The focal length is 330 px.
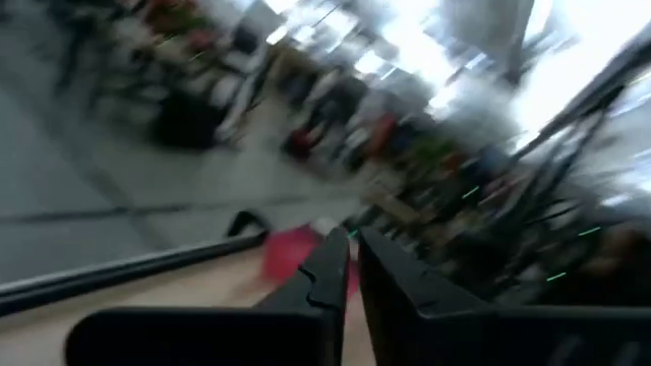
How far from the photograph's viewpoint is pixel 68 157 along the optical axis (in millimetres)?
2327

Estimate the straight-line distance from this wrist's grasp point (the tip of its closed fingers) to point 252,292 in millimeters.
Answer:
499

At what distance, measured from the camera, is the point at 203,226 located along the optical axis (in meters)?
2.40

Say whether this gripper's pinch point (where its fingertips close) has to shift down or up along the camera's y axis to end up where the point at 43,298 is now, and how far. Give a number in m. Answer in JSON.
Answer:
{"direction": "down", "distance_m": 0.106}

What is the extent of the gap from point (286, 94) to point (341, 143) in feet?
3.92

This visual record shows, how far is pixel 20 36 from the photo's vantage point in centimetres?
298.9

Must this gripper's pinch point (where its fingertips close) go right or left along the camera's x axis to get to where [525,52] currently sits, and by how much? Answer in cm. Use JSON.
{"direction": "right", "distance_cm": 212.6}

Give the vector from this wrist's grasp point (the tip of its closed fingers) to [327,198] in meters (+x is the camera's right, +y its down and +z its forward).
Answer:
(-0.018, 0.151, 4.133)

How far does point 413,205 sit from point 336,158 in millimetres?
3595

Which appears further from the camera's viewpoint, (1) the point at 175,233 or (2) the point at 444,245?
(1) the point at 175,233

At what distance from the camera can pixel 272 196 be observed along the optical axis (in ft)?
11.56

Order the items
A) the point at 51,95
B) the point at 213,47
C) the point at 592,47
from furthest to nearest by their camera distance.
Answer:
the point at 213,47 → the point at 592,47 → the point at 51,95

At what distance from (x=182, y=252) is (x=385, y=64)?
472.3 cm

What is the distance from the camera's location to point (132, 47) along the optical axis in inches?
131.40

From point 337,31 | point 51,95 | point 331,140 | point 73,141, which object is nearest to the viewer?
point 73,141

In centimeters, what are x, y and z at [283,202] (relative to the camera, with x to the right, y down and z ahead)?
(-46.9, 18.3, 349.3)

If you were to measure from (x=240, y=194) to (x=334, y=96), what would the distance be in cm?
264.3

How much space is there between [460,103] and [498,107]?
1.535 ft

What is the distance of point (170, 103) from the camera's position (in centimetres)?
331.6

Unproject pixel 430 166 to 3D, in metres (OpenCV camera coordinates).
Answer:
(0.689, -0.129, 2.199)

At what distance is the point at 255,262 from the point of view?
0.65m

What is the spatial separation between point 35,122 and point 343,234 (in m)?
3.32

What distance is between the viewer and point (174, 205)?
2.44 m

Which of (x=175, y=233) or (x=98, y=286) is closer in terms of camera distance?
(x=98, y=286)

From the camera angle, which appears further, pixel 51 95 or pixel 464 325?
pixel 51 95

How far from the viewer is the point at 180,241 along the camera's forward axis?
210.0cm

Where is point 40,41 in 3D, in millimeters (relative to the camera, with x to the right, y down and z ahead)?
(-2680, -1346, 3039)
